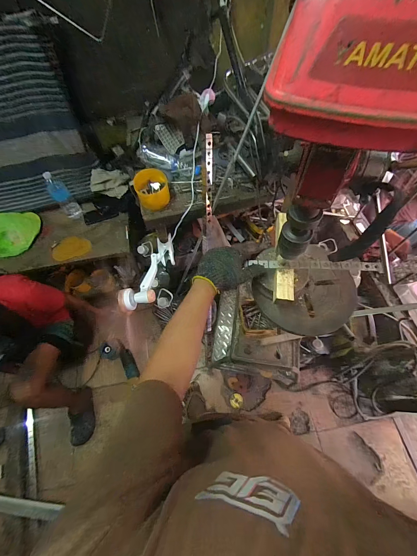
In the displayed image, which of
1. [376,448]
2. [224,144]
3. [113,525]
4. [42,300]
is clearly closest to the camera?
[113,525]

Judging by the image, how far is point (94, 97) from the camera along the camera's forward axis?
1.04 metres

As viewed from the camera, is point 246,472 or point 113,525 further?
point 246,472

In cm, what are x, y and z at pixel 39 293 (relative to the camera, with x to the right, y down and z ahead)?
(-66.2, 5.9, 96.8)

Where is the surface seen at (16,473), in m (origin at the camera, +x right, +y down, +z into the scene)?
(-0.782, 0.797, 1.006)

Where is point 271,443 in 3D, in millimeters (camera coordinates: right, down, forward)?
(83, 219, 326)

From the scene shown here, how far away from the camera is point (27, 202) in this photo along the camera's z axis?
115.1cm

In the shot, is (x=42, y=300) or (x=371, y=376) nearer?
(x=42, y=300)

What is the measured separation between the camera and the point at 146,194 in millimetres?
832

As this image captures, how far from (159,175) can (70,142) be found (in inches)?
20.61

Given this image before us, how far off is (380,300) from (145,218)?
3.385 ft

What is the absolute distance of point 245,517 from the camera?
7.39 inches

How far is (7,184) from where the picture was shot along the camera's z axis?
1099mm

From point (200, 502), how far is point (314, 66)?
13.80 inches

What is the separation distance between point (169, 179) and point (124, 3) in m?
0.60

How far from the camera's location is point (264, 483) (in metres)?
0.23

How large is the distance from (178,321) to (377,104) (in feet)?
1.19

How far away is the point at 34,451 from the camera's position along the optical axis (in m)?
1.09

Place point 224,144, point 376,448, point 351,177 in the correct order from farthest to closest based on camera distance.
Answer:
point 376,448, point 224,144, point 351,177

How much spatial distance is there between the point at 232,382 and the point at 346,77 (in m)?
1.30

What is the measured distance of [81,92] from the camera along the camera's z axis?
100.8 centimetres

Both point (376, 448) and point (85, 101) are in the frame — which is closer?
point (85, 101)

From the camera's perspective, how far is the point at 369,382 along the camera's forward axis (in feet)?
3.98
